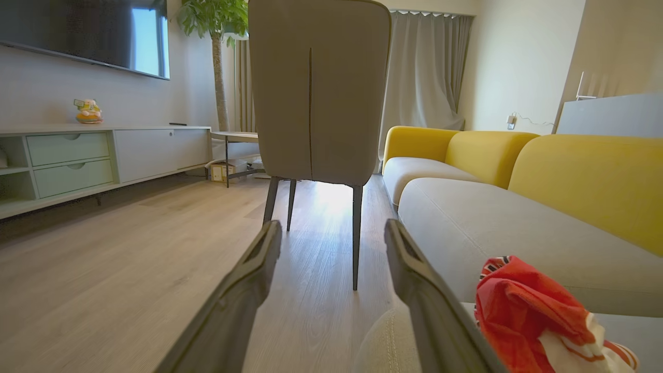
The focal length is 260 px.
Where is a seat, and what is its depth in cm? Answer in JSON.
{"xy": [321, 39], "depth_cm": 67.7}
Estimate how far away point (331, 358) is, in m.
0.66
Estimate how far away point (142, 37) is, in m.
1.96
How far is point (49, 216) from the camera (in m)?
1.38
